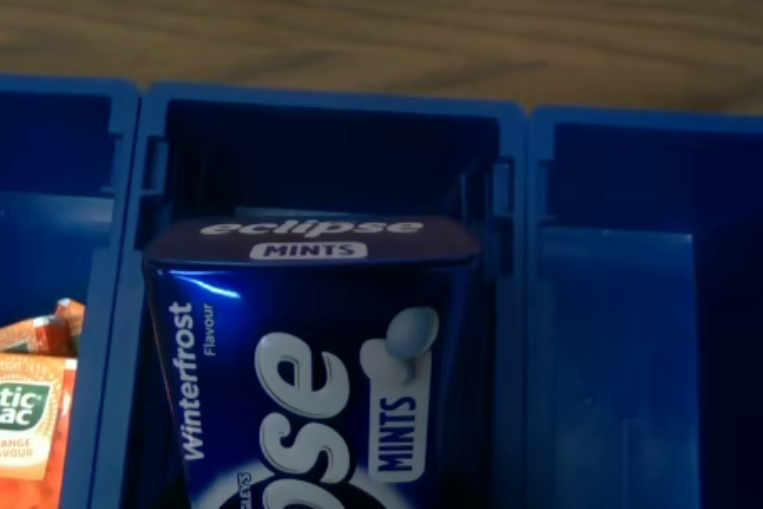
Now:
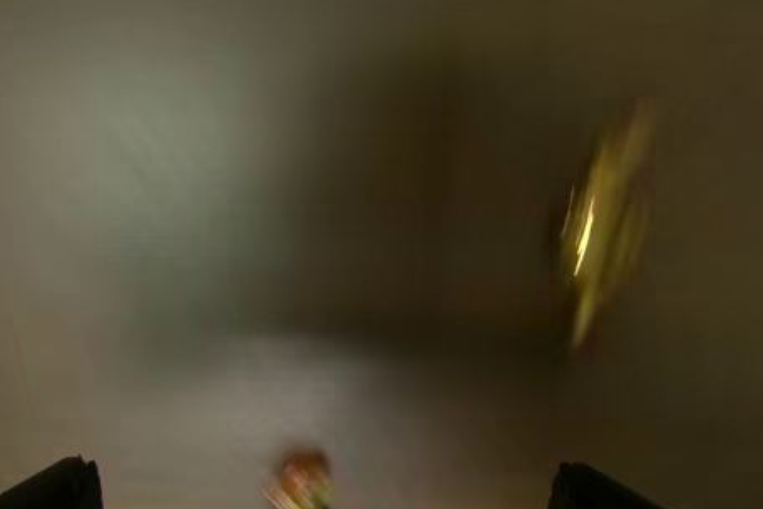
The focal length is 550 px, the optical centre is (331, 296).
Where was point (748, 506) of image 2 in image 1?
out of view
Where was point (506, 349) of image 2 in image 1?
out of view
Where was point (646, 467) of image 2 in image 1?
out of view
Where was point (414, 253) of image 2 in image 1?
out of view
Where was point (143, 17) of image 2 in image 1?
out of view
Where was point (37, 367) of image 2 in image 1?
out of view
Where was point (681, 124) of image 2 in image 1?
out of view
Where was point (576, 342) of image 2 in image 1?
out of view
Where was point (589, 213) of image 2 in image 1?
out of view
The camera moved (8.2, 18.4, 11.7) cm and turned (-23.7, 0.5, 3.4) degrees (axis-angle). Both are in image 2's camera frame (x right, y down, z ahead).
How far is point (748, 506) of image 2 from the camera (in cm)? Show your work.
Match in image 1: out of view, so can't triangulate
Depth by eye ≈ 17.0 cm
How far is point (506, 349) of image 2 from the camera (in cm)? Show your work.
Match in image 1: out of view, so can't triangulate
Depth by eye ≈ 15.6 cm
